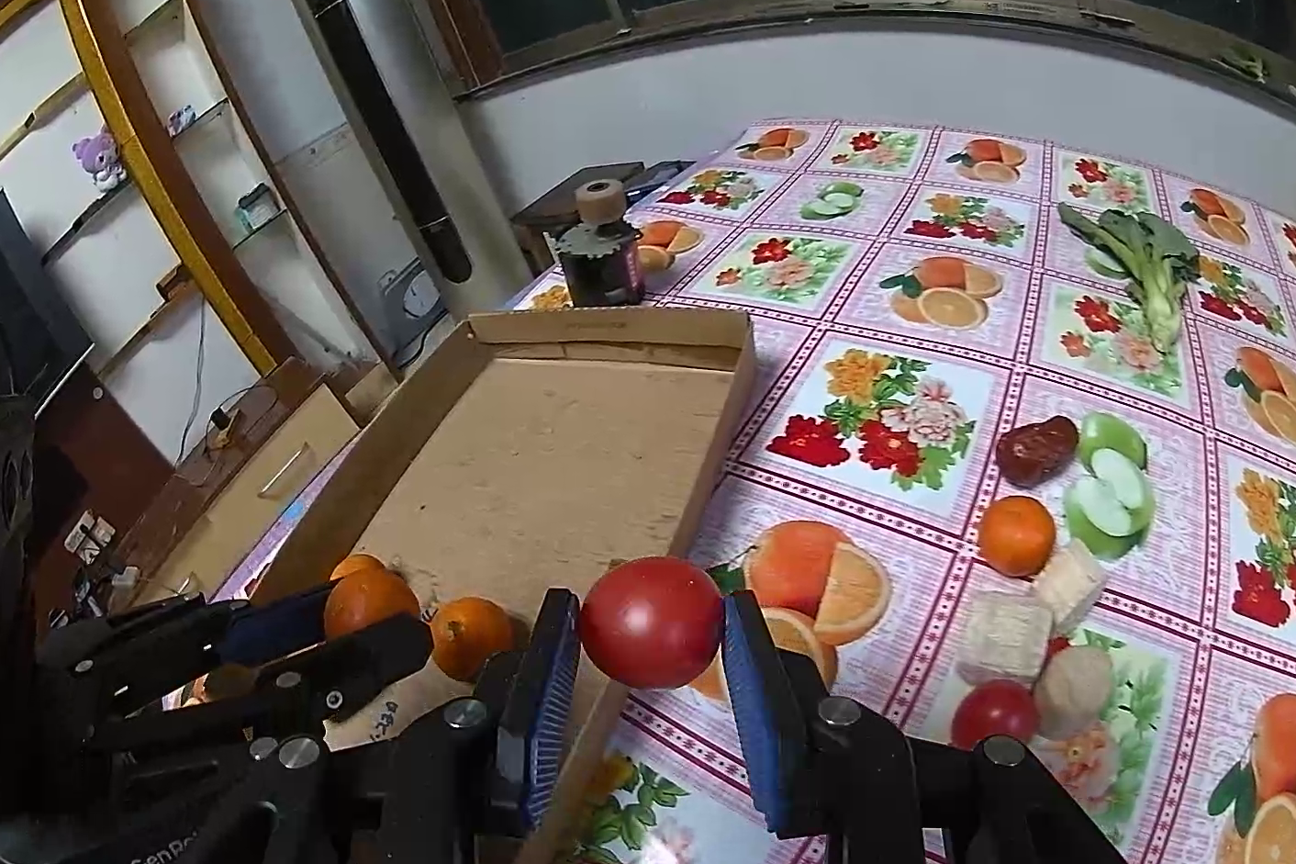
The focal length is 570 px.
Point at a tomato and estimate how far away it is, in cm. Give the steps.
Pixel: (654, 613)
Endpoints: (651, 557), (651, 688)
Size in the image = 688 - 557 = 131 px
Actual size ≈ 2.7 cm
Depth = focal length × actual size / size in the image = 570 × 2.7 / 131 = 11.7 cm
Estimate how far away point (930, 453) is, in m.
0.24
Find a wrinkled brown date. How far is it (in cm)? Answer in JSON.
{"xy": [1032, 452], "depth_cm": 20.0}
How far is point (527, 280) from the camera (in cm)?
210.6
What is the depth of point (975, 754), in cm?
6.5
